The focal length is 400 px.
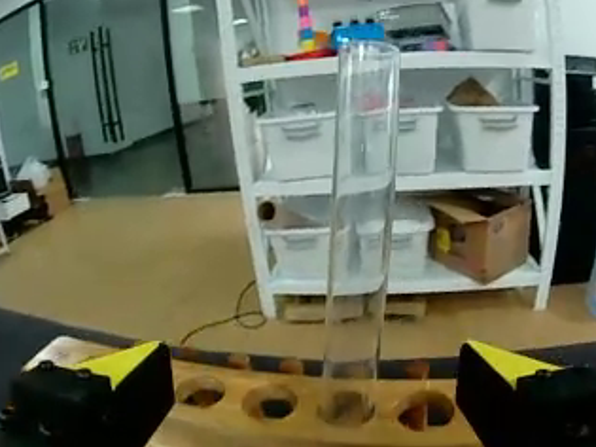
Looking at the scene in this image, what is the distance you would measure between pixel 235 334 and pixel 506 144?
125.3cm

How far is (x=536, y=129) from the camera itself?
1.417 meters

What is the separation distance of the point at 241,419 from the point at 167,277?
2091 millimetres

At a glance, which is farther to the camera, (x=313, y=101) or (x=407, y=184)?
(x=313, y=101)

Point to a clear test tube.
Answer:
(362, 199)

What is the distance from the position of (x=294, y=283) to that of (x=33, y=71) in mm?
3935

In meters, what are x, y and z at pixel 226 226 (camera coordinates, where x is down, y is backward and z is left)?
(0.021, -2.699, 0.489)

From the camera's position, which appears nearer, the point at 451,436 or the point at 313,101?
the point at 451,436

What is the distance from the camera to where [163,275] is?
2.120m

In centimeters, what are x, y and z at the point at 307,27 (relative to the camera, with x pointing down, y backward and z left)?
(-69.3, -130.0, -2.5)

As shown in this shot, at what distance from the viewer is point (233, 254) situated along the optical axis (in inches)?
89.79

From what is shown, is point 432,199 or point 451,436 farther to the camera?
point 432,199

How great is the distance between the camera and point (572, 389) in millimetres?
60

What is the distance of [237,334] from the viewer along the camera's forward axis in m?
1.587

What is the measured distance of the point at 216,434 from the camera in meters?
0.136

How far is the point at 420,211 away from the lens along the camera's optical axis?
1486 millimetres

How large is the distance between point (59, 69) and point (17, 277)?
2.331 metres

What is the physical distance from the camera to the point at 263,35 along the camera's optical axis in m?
1.643
